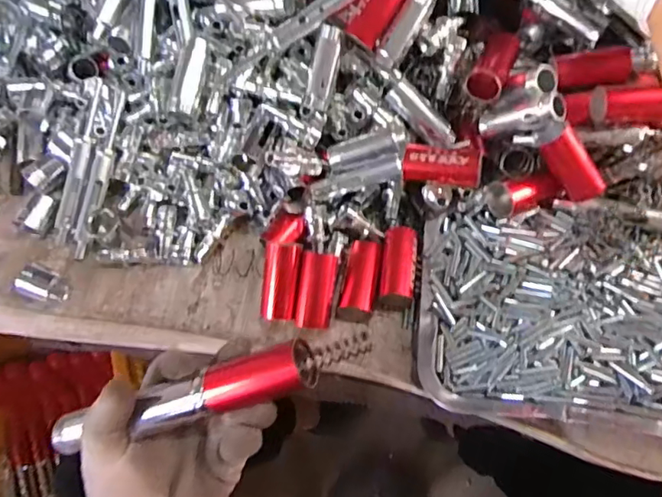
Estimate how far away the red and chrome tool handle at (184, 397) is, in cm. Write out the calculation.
Edge pixels: (52, 445), (313, 358)
Physical size ≈ 16.9 cm
Size in the image = sqrt((313 - 52)^2 + (445 - 358)^2) = 275 px
Focal length ≈ 540 px
Depth = focal length * physical size / size in the image = 540 * 16.9 / 275 = 33.2 cm
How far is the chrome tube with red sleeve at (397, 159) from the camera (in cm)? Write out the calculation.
Edge pixels: (326, 155), (482, 160)
Physical size ≈ 13.0 cm
Size in the image = sqrt((482 - 326)^2 + (160 - 155)^2) = 156 px
Depth = focal length * physical size / size in the image = 540 * 13.0 / 156 = 45.0 cm
